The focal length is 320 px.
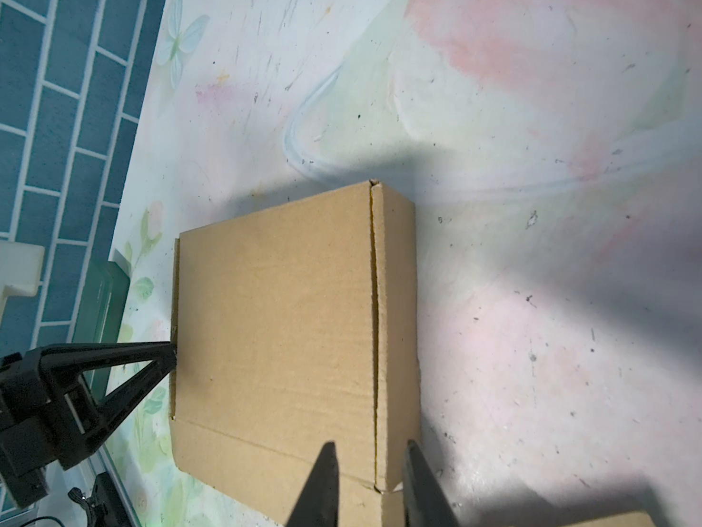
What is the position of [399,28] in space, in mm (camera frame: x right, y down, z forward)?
(32, -144, 214)

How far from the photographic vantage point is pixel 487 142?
173mm

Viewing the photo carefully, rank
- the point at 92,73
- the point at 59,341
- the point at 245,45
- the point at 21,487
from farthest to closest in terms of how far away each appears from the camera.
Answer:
the point at 59,341, the point at 92,73, the point at 245,45, the point at 21,487

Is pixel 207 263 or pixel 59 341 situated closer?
pixel 207 263

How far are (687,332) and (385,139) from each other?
0.175 m

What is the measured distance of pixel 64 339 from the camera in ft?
1.765

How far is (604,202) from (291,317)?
0.167 meters

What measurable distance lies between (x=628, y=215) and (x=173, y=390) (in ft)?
1.068

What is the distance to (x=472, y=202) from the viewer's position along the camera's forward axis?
0.572 feet

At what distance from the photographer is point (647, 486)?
0.121 m

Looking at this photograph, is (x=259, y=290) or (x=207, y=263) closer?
(x=259, y=290)

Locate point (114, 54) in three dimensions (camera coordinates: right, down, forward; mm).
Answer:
(-321, -266, 465)

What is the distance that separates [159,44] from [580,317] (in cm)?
54.1

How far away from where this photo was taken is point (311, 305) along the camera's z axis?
18.1 cm

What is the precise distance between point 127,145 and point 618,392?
0.629 meters

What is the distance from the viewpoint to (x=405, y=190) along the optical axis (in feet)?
0.658

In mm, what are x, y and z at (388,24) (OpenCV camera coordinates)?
(26, -150, 220)

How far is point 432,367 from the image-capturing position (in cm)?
17.9

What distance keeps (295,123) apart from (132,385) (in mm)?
231

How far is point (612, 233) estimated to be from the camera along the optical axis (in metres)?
0.137

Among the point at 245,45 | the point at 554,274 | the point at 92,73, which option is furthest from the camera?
the point at 92,73

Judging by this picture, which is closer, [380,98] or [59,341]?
[380,98]

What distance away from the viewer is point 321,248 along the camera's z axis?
18.0 centimetres
